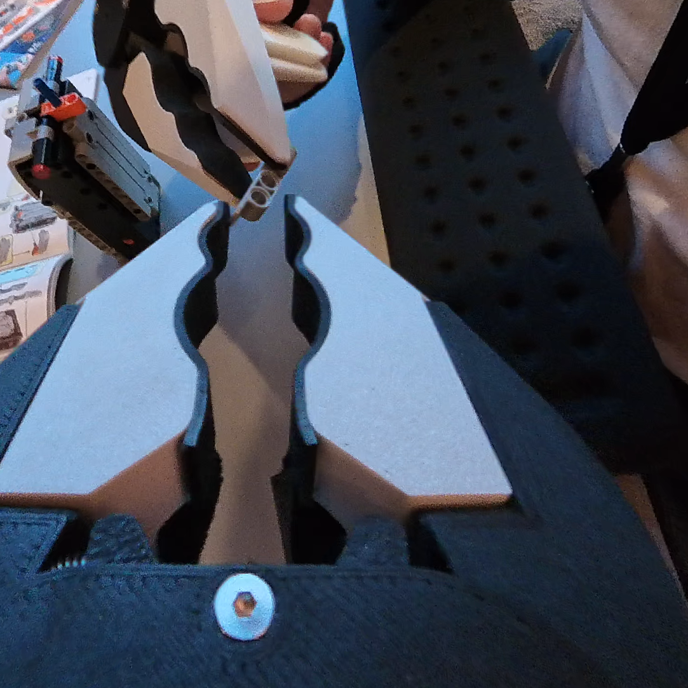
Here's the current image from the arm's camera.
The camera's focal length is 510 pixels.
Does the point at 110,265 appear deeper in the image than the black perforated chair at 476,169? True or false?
true
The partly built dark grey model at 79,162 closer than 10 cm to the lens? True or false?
false
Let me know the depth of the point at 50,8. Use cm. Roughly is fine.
42 cm
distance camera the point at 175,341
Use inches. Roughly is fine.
3 in
